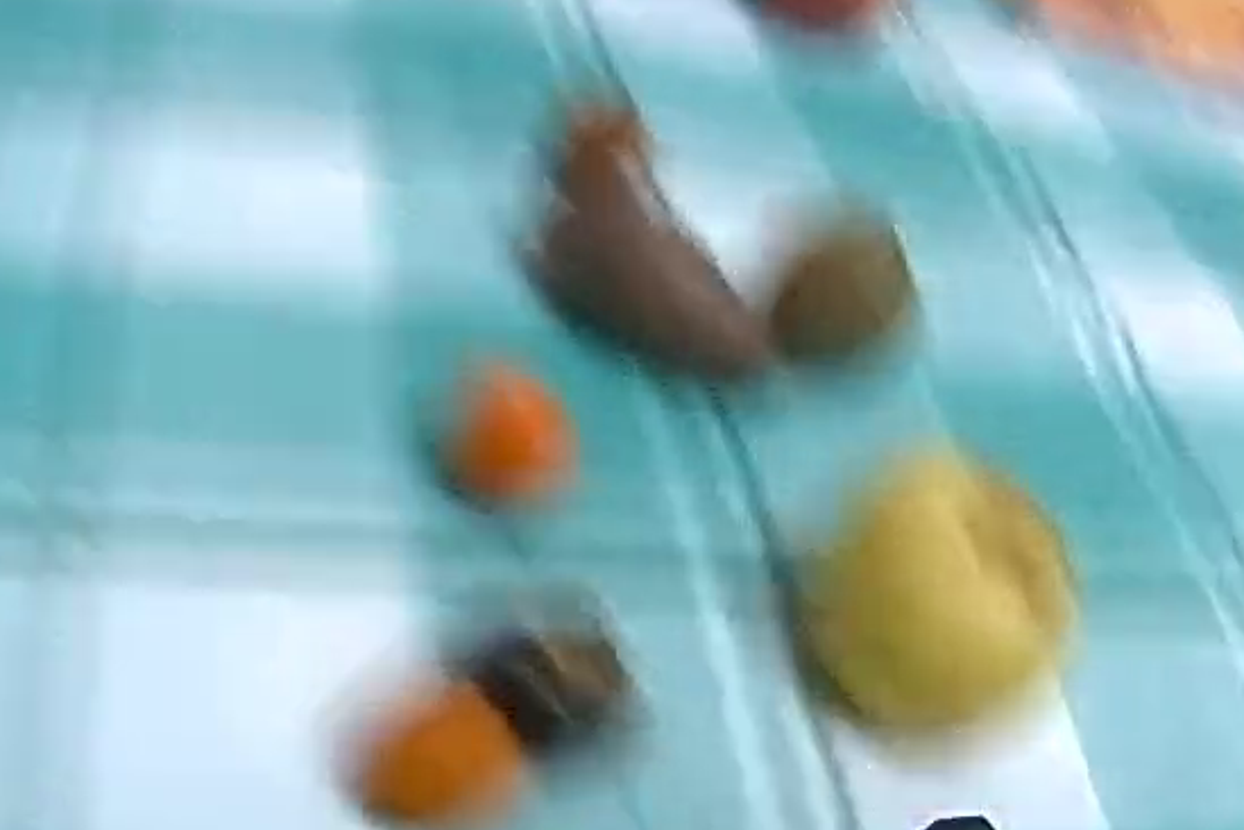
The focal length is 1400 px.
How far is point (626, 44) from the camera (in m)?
0.526
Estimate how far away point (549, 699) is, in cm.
27.1
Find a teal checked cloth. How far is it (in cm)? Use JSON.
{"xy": [211, 318], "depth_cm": 37.1}
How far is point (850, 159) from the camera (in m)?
0.502
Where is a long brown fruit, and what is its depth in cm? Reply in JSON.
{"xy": [642, 261], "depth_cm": 37.4}
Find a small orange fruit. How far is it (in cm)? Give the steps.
Position in the image: (510, 436)
Opposite edges: (478, 512), (540, 380)
Size in pixels = √((540 - 478)² + (512 - 380)²) = 146 px
True size ≈ 3.4 cm
Depth = focal length × true size / size in pixels = 1400 × 3.4 / 146 = 32.6 cm
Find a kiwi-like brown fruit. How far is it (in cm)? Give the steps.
Position in the image: (846, 295)
Opposite edges: (814, 221), (860, 361)
Size in pixels = √((860 - 814)² + (361 - 221)²) = 147 px
True size ≈ 4.3 cm
Depth = focal length × true size / size in pixels = 1400 × 4.3 / 147 = 41.0 cm
